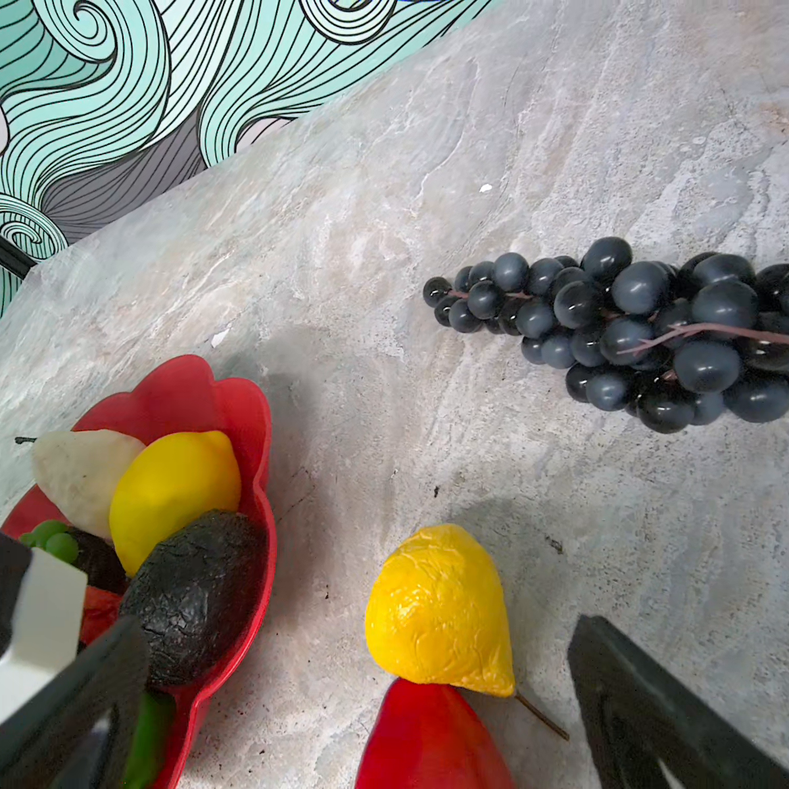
Looking at the gripper, you'd find the yellow lemon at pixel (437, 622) off to the right in this shot.
The yellow lemon is placed, relative to the avocado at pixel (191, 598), to the right in this shot.
